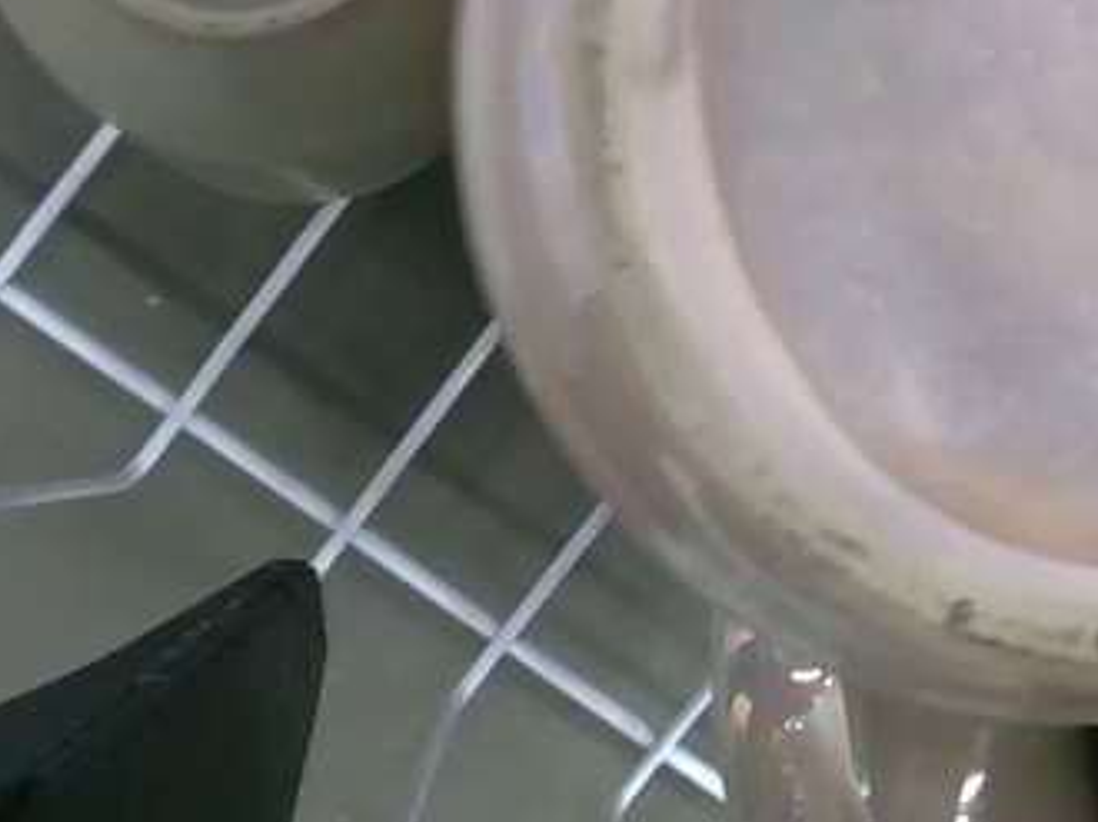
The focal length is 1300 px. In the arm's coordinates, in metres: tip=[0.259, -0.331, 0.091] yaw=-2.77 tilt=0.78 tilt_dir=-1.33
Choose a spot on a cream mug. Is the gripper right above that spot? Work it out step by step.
Cream mug: pixel (1076, 114)
Where the gripper would land: (596, 497)
Error right in the image ≈ 0.018 m
Error up in the image ≈ 0.044 m
Image right, in the arm's axes = (cos(yaw), sin(yaw)) = (cos(-2.77), sin(-2.77)) = (-0.932, -0.363)
Image up, in the arm's axes = (-sin(yaw), cos(yaw)) = (0.363, -0.932)
Move = error right × image right + error up × image up = 0.018 × (-0.932, -0.363) + 0.044 × (0.363, -0.932) = (-0.001, -0.048) m
Goal = tip + move = (0.259, -0.331) + (-0.001, -0.048) = (0.258, -0.379) m
Length of the move = √((-0.001)² + (-0.048)²) = 0.048 m
Lined up (within 0.02 m)? 0.048 ≥ 0.02, so no
